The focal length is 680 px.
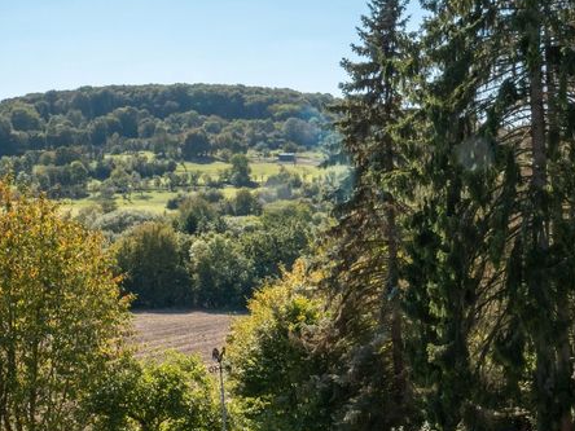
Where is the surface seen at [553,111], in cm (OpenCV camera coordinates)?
(603, -237, 1583)

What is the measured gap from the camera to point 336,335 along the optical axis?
78.9ft

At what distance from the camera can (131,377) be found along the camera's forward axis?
15.9m

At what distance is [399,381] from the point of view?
22600mm

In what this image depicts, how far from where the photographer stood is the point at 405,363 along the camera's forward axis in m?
22.4

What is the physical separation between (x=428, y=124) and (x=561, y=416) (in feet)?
23.5

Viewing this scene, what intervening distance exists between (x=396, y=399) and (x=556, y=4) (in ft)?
43.0

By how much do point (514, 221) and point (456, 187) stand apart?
6.56 ft

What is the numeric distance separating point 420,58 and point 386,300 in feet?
27.4

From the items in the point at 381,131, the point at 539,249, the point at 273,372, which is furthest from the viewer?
the point at 273,372

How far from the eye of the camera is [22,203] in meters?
16.5

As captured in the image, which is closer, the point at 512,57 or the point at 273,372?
the point at 512,57

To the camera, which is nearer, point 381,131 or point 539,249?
point 539,249

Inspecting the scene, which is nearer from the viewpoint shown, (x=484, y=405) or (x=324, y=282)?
(x=484, y=405)

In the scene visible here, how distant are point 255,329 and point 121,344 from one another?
9.31 meters

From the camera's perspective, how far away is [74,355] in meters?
16.3

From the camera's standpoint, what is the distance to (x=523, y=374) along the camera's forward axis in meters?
15.8

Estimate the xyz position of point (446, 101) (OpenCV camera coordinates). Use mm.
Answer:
(3703, -2687, 16195)

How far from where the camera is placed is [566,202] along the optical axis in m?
15.8

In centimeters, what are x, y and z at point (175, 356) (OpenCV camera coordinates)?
(-281, 351, 1693)

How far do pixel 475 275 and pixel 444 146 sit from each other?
10.9 feet

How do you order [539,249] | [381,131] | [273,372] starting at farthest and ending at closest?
[273,372] > [381,131] > [539,249]

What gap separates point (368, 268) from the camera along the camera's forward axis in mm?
22873
